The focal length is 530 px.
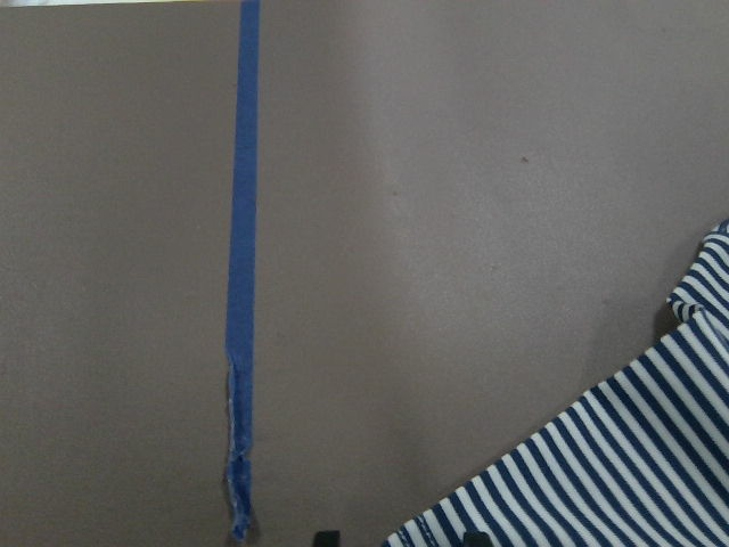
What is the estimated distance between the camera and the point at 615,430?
177mm

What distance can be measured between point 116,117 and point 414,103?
0.445ft

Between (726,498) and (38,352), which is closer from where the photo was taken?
(726,498)

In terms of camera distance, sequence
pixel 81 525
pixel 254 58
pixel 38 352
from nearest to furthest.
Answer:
1. pixel 81 525
2. pixel 38 352
3. pixel 254 58

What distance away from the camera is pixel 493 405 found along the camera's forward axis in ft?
0.60

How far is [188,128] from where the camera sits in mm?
237

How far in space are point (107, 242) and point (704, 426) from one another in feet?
0.73

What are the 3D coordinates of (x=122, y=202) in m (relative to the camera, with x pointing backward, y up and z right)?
(-0.217, 0.031, -0.100)

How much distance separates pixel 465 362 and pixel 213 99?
165 millimetres

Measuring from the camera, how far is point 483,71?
260 millimetres

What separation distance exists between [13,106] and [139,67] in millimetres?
59

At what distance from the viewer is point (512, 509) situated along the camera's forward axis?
16.4 centimetres

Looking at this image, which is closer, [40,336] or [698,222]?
[40,336]

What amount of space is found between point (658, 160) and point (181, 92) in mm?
220

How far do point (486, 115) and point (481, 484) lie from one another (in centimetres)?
16.2

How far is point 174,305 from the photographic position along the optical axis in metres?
0.20

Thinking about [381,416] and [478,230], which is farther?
[478,230]

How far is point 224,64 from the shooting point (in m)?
0.26

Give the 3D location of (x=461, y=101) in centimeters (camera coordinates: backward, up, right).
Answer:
(-25.0, 8.2, 4.6)

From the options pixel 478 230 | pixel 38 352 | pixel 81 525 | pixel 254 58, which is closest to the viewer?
pixel 81 525

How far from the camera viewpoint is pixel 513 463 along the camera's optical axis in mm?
171

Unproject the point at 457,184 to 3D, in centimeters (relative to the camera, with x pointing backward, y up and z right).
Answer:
(-22.6, 4.0, 3.9)

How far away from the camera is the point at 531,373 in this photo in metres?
0.19
